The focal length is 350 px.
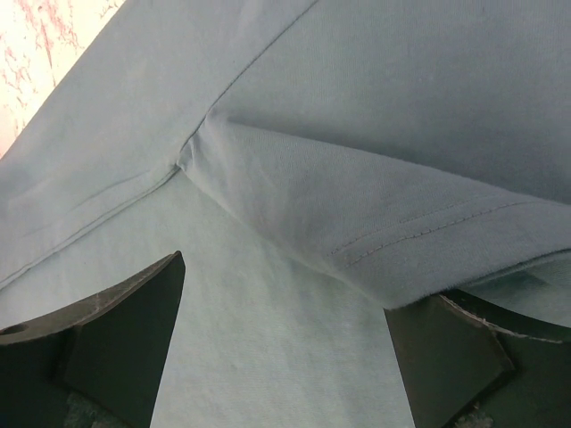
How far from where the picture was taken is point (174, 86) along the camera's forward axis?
22.0cm

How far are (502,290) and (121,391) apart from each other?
13.2cm

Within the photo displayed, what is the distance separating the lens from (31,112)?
1.092 ft

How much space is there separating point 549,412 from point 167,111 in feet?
0.744

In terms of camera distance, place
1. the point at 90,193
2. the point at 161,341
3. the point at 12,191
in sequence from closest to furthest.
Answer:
1. the point at 161,341
2. the point at 90,193
3. the point at 12,191

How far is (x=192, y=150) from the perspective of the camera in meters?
0.206

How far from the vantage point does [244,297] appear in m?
0.194

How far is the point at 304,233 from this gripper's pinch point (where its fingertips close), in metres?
0.017

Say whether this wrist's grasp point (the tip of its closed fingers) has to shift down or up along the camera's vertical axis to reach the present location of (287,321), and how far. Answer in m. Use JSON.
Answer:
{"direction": "down", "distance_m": 0.034}

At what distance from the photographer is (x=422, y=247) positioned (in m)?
0.115

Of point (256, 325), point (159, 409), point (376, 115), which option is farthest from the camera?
point (159, 409)

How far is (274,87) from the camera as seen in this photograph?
0.177 metres

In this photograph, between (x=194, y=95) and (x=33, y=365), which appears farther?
(x=194, y=95)

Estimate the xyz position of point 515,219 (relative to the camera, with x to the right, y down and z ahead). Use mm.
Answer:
(70, 2, 104)

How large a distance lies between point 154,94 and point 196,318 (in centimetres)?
14.9

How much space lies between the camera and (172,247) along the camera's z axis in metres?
0.224

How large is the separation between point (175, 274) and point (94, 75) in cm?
21.8

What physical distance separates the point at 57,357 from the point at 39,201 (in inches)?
12.17

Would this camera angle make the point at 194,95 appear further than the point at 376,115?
Yes

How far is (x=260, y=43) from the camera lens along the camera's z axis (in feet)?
0.602

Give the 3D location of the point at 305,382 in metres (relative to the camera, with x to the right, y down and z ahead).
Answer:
(0.011, 0.085, 0.175)

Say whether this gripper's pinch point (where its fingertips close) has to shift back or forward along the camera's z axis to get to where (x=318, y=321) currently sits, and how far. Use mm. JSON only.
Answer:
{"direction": "forward", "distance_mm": 21}

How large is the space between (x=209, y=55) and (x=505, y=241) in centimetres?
18.1

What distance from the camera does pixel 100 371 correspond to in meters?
0.083

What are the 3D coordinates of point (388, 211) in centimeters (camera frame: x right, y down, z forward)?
(3.8, -0.1, 12.8)

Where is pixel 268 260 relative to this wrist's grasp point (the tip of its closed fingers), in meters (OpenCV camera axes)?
(-0.006, 0.004, 0.036)

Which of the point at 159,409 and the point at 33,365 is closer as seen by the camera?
the point at 33,365
